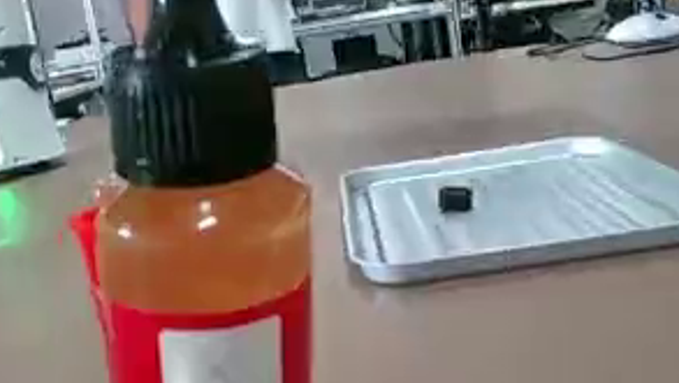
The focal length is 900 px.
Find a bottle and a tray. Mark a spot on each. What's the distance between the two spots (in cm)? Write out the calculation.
Bottle: at (205, 235), depth ~ 11.2 cm
Tray: at (580, 196), depth ~ 55.4 cm
Offset across the image ~ 19.1 cm
Depth offset = 55.4 - 11.2 = 44.2 cm
Straight-line distance = sqrt(offset across the image**2 + depth offset**2) = sqrt(19.1**2 + 44.2**2) = 48.2 cm
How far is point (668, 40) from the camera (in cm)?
136.2
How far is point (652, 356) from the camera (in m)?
0.328
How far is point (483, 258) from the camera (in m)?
0.441
